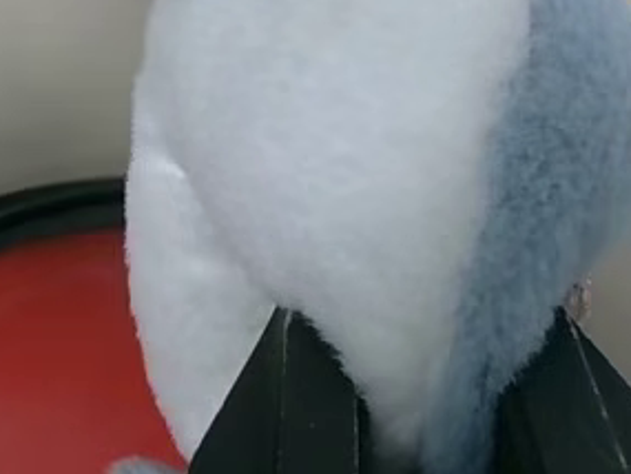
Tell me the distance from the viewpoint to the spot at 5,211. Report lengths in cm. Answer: 16.3 cm
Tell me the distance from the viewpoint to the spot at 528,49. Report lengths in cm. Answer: 6.6 cm
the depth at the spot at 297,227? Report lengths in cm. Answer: 6.9 cm
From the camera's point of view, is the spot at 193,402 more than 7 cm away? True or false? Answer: True
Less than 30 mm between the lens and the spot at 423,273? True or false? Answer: False
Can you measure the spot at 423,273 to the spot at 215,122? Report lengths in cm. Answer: 2.4 cm
